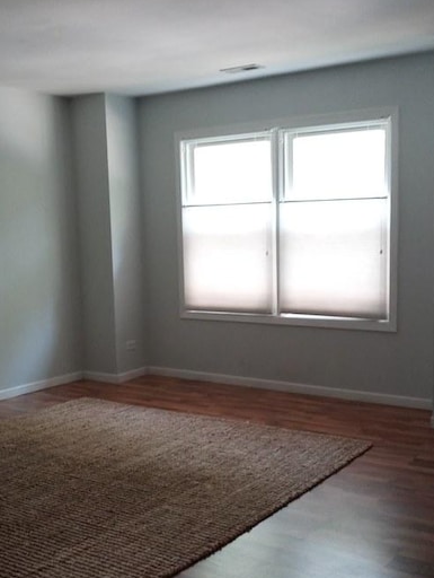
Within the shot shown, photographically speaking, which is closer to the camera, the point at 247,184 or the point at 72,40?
the point at 72,40

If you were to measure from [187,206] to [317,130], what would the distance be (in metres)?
1.40

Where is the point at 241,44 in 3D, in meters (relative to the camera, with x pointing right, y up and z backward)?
(0.16, 1.61, -4.69)

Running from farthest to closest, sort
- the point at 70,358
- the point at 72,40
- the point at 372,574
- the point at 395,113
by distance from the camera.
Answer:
the point at 70,358 → the point at 395,113 → the point at 72,40 → the point at 372,574

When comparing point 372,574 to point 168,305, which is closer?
point 372,574

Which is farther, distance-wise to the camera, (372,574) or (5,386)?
(5,386)

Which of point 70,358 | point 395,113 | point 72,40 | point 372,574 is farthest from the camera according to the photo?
point 70,358

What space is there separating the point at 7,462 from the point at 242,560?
189cm

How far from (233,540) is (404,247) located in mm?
2971

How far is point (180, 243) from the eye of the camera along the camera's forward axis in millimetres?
6476

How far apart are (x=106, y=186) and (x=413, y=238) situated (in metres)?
2.74

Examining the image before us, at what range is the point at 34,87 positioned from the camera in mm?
5935

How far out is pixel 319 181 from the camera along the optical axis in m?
5.70

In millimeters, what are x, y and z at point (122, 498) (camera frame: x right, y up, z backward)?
(-485, -1072, -3564)

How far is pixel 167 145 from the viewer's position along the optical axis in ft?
21.3

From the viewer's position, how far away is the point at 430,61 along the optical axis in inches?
202

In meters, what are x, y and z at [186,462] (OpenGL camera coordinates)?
(-0.18, -1.02, -4.10)

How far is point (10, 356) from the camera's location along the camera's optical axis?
5.99 metres

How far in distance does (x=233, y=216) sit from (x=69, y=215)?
155 cm

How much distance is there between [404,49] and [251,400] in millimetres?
2857

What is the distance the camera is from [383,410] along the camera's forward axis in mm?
5284

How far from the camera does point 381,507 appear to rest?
3413 millimetres

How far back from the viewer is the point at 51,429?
16.0 ft
